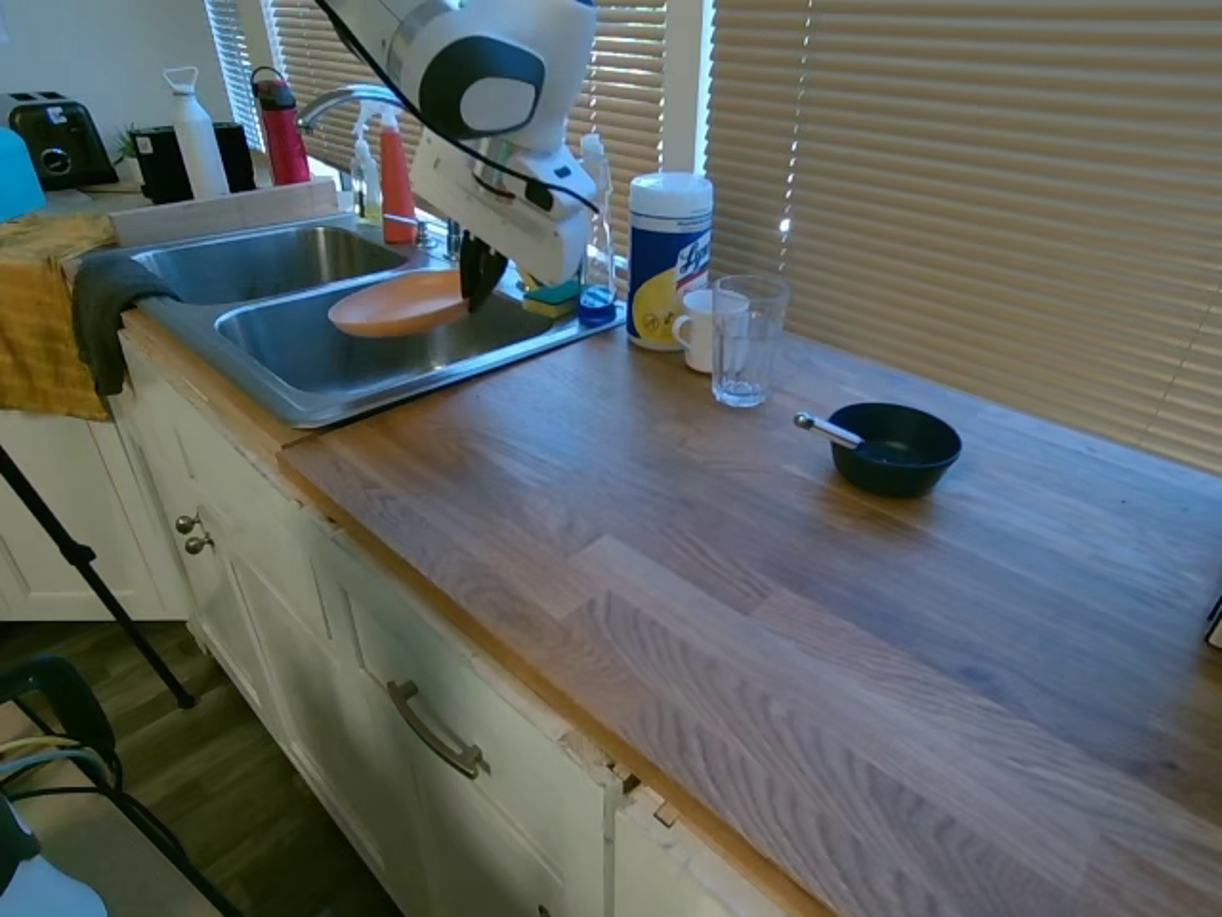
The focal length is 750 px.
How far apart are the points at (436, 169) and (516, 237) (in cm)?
10.9
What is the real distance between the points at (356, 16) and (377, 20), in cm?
2.5
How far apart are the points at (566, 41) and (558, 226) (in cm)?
15.4
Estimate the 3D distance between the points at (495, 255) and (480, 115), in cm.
19.9
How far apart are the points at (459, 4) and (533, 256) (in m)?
0.233
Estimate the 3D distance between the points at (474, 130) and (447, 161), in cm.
16.0
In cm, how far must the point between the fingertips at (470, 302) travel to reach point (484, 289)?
3.4
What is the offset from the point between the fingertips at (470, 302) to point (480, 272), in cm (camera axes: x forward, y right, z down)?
-4.6, 1.9, -2.3
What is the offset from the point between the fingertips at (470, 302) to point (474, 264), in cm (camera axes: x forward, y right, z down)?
-4.6, 1.3, -3.1
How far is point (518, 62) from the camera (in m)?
0.580
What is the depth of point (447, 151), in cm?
73.9
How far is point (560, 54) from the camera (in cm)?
62.0
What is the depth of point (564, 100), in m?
0.657
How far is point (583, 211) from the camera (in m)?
0.732
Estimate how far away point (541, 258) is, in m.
0.744
